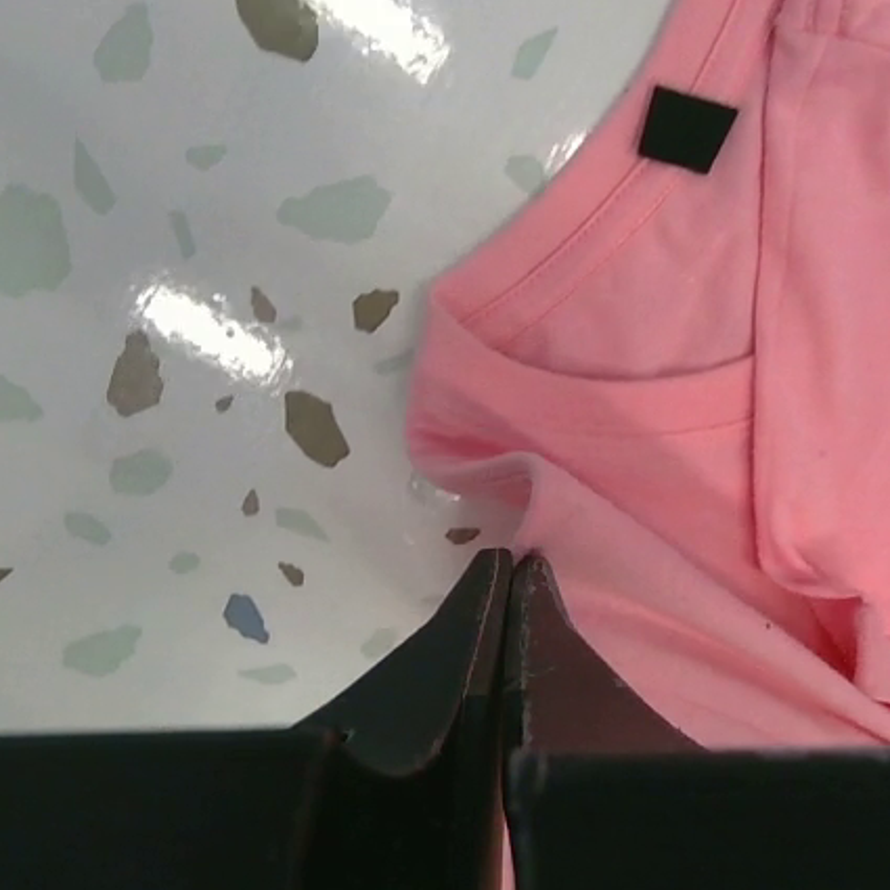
Drag the pink cloth seen at <844, 411> horizontally toward the nearest side edge of the frame. Which of its sides is at the back, right or left? Answer: left
Would shoving the small dark square neck tag seen at <685, 128> leftward bring it closer to the middle of the picture? Answer: yes
